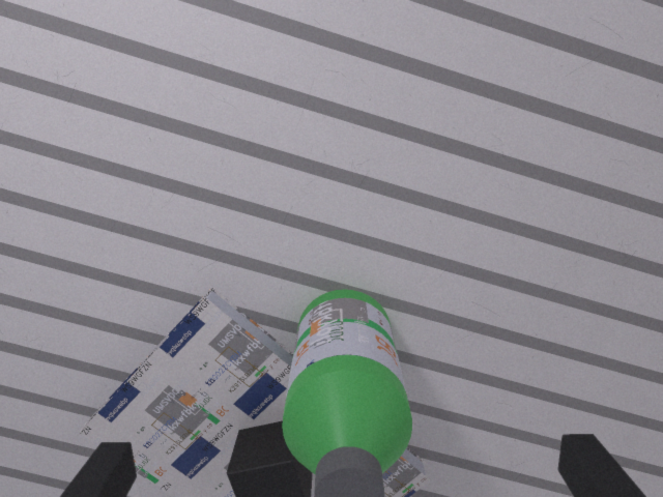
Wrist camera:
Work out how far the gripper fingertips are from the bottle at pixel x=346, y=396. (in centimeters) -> 11.9 cm
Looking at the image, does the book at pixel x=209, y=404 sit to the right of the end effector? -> no
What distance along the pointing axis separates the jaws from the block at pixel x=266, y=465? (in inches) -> 6.3 in
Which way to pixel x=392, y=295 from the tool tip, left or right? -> right
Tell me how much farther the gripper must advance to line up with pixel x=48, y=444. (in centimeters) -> 22.3 cm
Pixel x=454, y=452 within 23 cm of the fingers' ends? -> no
